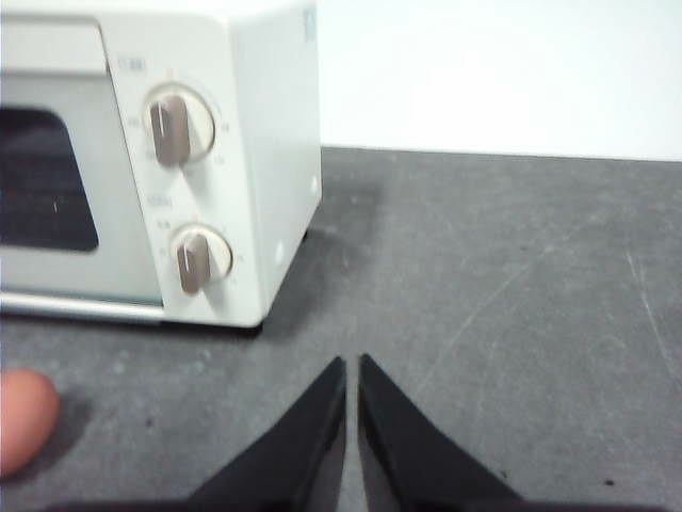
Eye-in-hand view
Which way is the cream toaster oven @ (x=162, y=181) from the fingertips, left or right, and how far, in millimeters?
Just about 101 millimeters left.

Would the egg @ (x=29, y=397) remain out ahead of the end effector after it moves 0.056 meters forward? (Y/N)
Y

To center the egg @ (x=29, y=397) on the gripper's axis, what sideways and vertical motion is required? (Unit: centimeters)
The gripper should go 16.2 centimeters left and 8.3 centimeters down.

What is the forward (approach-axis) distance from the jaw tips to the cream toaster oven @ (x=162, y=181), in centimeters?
Around 15.1 centimeters to go.

